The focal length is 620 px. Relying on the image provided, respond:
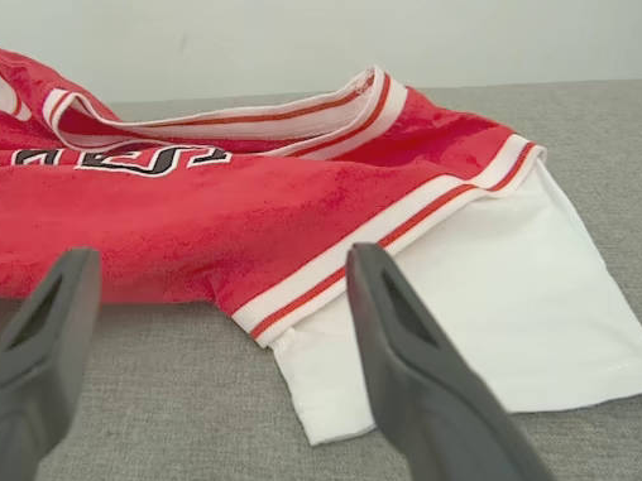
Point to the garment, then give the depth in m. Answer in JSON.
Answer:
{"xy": [66, 213], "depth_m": 0.237}

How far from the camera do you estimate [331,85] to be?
66.1cm

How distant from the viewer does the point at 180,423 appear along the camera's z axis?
8.24 inches

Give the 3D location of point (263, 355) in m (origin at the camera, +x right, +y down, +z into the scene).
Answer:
(-0.022, 0.044, 0.233)

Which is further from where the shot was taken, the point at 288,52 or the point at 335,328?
the point at 288,52

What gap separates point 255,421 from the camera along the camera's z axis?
8.31 inches

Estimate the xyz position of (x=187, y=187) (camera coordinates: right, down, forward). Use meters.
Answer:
(-0.054, -0.022, 0.247)

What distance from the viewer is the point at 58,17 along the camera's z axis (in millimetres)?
616

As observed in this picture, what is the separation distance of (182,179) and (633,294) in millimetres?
187

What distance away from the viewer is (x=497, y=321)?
0.793 feet

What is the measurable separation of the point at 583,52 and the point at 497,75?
83 mm

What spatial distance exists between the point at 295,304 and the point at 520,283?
89mm

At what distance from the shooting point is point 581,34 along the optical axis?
64.0cm

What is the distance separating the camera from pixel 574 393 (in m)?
0.218

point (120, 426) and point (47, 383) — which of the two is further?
point (120, 426)

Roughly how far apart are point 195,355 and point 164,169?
83 millimetres

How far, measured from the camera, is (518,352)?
0.759 feet

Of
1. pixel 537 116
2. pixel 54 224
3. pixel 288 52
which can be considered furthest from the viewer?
pixel 288 52

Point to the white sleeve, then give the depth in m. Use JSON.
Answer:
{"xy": [509, 316], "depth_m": 0.244}
